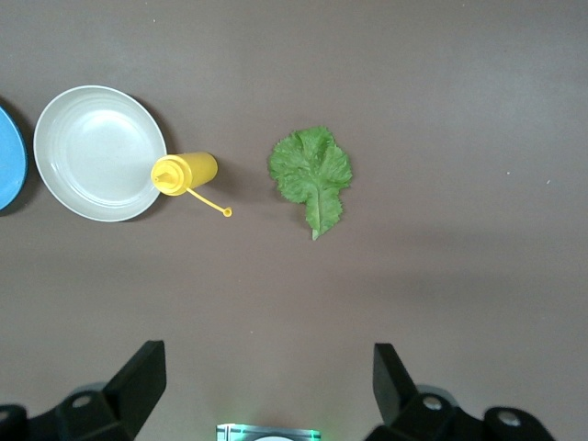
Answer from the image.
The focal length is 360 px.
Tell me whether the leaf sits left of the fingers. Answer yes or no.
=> no
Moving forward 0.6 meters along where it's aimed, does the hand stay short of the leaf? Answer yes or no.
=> no
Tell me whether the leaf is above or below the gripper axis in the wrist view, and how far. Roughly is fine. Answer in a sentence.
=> To line the gripper up with the leaf in its own frame, it must move 0.10 meters up.
